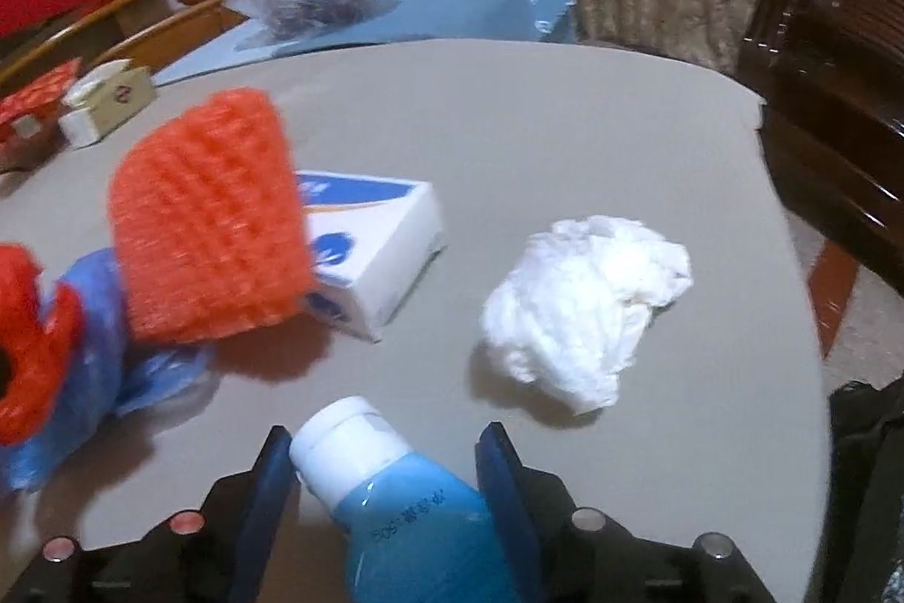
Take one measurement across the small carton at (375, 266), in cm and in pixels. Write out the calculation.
Physical span ≈ 6.3 cm
Endpoints: (368, 175), (381, 337)
Apparent span = √((381 - 368)² + (337 - 175)²) = 163 px
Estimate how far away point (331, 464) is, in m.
0.103
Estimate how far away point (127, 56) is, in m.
0.951
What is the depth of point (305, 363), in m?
0.163
